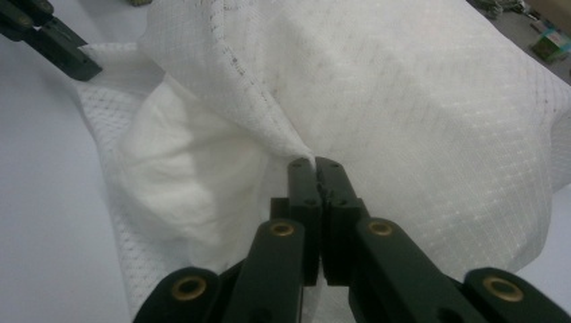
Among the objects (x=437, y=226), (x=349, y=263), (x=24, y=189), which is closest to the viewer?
(x=349, y=263)

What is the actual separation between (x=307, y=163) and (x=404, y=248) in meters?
0.05

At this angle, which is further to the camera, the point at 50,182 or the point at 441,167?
the point at 50,182

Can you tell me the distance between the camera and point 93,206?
20.4 centimetres

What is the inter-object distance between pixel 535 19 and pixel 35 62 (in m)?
2.38

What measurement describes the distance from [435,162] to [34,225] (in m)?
0.24

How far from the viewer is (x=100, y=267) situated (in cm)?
18.9

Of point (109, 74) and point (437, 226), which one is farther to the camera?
point (109, 74)

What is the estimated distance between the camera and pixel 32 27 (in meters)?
0.20

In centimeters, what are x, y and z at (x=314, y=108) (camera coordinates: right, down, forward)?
(1.4, -2.5, 13.6)

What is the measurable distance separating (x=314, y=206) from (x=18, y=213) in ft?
0.72

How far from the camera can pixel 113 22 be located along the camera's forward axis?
0.28 meters

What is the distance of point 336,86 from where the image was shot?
0.13 metres

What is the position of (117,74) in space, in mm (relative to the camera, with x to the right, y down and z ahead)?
(-138, -71, 239)

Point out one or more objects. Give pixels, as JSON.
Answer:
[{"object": "mesh", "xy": [270, 121]}]

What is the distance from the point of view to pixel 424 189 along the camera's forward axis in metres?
0.12

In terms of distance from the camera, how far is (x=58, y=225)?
19.5 centimetres

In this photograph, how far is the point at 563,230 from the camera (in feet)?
0.90
